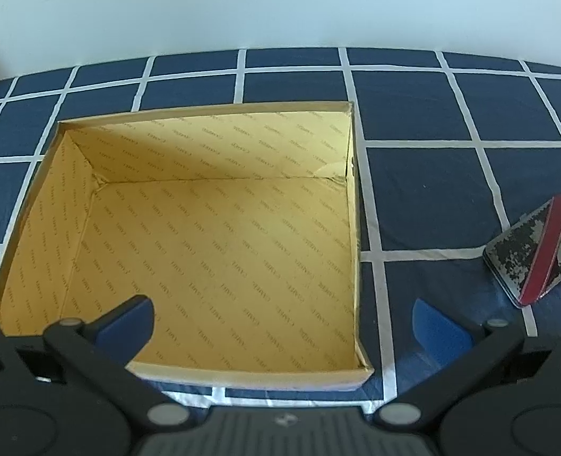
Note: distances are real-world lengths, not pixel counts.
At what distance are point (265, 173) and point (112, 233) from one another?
0.615 feet

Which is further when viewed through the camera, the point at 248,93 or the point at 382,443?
the point at 248,93

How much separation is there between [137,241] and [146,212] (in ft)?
0.13

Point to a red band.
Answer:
(541, 256)

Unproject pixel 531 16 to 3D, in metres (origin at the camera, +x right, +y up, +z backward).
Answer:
(0.391, 0.321, -0.456)

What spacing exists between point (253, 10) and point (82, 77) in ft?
1.04

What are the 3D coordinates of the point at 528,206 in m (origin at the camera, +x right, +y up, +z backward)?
(0.290, 0.021, -0.396)

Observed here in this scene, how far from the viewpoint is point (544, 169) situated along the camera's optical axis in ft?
1.37

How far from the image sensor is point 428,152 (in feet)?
1.46

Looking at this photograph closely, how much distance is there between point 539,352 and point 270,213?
1.152ft

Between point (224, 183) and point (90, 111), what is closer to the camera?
point (224, 183)

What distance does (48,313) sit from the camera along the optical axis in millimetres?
354

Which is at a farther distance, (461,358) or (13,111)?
(13,111)

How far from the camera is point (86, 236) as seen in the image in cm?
42.2

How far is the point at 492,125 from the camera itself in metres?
0.46

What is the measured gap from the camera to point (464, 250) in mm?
380

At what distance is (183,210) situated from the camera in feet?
1.40

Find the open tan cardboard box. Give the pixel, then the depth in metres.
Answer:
[204, 232], 0.409 metres

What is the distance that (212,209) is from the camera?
0.42 meters
